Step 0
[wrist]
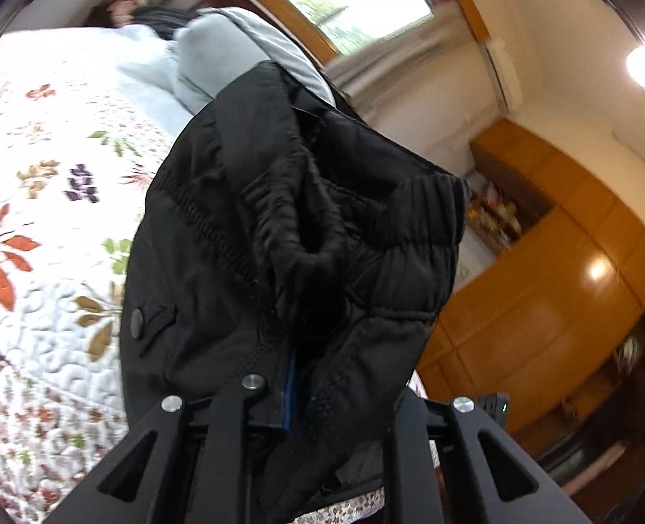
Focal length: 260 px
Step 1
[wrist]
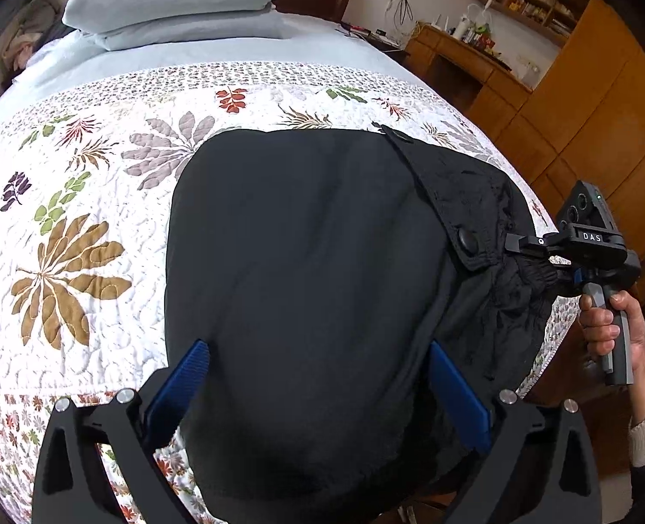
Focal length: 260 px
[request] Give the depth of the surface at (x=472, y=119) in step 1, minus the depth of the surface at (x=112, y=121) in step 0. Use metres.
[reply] 1.0 m
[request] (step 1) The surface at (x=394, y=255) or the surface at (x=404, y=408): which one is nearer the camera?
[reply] the surface at (x=404, y=408)
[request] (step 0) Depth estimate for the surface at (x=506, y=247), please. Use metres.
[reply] 2.2 m
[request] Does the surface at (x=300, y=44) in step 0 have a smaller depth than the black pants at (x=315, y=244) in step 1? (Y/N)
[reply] N
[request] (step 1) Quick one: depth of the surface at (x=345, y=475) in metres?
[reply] 0.1 m
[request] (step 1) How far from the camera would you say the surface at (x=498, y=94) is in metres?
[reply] 1.2 m
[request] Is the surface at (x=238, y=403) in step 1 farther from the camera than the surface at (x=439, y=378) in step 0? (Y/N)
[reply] N
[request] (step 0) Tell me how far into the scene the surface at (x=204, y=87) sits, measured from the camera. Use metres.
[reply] 0.8 m
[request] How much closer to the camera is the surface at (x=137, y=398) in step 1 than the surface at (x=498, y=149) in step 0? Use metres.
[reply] 2.1 m
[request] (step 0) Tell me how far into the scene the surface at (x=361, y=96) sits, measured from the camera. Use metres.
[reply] 1.9 m
